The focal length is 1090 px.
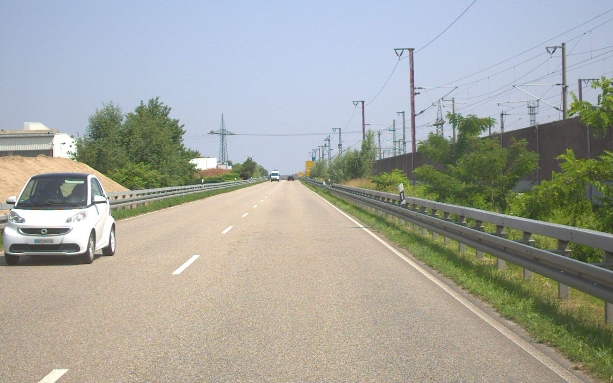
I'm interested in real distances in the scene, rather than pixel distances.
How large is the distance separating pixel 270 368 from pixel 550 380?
2.14 metres

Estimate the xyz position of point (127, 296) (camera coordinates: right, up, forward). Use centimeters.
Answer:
(-219, -134, 1351)

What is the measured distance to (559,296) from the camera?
13284 millimetres

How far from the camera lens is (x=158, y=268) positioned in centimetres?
1760

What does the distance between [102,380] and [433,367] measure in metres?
2.59

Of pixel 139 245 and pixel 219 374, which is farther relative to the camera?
pixel 139 245

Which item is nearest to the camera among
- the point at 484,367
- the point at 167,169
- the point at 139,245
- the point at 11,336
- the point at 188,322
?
the point at 484,367

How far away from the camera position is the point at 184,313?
11.8 metres

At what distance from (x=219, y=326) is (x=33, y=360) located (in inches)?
94.6

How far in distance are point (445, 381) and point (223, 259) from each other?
1127 centimetres

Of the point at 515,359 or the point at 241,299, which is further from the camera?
the point at 241,299

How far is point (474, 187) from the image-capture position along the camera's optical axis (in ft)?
109

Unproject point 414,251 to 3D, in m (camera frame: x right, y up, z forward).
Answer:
(2.20, -1.26, 21.86)

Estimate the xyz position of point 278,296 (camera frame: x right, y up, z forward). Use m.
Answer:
(-0.32, -1.35, 13.61)

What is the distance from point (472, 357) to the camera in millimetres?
9196

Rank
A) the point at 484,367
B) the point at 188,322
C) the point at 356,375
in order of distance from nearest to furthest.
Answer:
1. the point at 356,375
2. the point at 484,367
3. the point at 188,322

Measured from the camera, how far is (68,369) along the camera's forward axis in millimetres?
8492

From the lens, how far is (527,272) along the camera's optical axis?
16041 millimetres

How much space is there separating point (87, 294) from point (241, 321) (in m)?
3.26

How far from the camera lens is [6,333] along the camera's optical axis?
10.5 m

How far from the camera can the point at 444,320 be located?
1146cm

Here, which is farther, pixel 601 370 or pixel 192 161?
pixel 192 161

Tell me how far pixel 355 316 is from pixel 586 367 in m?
3.54
